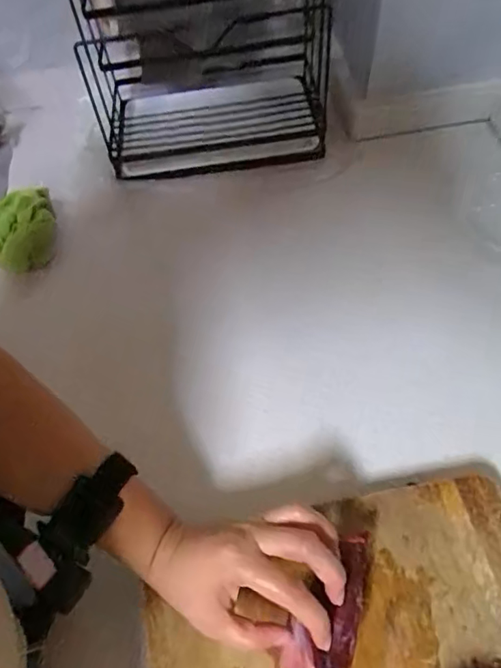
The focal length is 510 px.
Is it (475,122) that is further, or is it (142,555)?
(475,122)

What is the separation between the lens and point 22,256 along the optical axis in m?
0.588

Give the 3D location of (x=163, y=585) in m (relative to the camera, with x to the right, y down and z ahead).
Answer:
(-0.060, 0.168, 0.343)

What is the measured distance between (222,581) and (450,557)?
0.575ft

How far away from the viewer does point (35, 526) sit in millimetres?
363

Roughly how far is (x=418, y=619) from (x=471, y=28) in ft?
2.697

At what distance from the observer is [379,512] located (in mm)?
407

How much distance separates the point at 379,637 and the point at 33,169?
80.6 centimetres

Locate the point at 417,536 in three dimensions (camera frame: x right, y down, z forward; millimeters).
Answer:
(123, 151, 397)

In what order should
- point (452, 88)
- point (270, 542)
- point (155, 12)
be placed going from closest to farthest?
point (270, 542) → point (155, 12) → point (452, 88)

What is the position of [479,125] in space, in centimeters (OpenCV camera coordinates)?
(29.4, -27.2, 67.2)

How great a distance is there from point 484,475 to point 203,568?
240 millimetres

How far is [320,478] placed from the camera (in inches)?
17.59

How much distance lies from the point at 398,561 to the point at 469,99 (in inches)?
22.05

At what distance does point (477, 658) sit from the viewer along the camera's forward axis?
35.8 centimetres

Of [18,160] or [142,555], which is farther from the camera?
[18,160]

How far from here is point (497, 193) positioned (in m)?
0.578

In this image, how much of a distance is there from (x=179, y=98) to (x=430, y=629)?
2.215 ft

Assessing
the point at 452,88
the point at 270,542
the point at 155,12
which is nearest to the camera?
the point at 270,542

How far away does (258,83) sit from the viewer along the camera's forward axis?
736 millimetres

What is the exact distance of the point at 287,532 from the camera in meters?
0.333

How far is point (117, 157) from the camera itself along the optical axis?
0.647m

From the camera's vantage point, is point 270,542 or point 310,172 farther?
point 310,172
